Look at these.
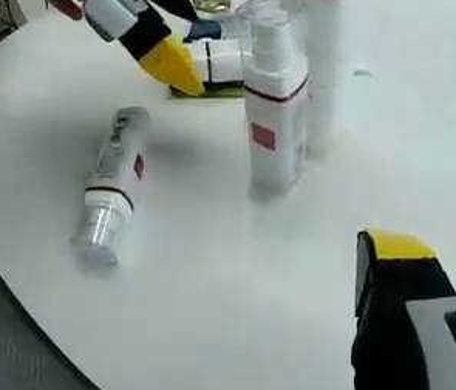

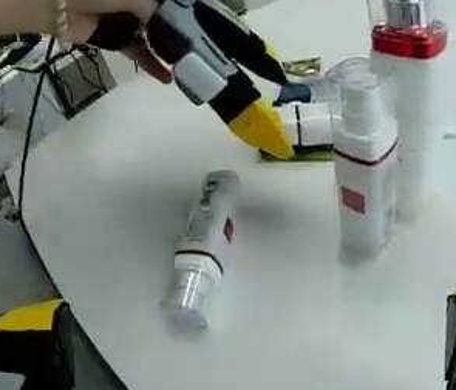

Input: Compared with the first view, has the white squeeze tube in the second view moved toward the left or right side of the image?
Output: Right
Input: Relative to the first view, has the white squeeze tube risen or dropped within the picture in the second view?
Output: Dropped
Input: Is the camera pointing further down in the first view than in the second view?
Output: Yes
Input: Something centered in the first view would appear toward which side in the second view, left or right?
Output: Right
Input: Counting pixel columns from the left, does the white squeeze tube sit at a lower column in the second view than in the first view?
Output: No
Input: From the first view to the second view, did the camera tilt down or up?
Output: Up
